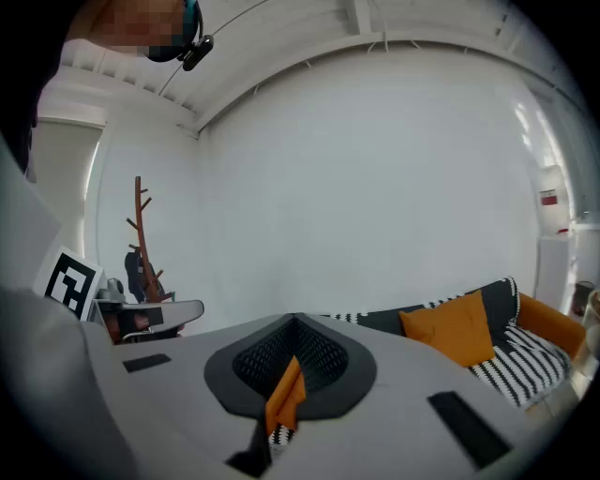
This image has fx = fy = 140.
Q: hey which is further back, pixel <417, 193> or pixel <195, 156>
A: Pixel <195, 156>.
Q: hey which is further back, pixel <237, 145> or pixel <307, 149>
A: Pixel <237, 145>.
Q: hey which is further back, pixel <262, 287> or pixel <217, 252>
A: Pixel <217, 252>.
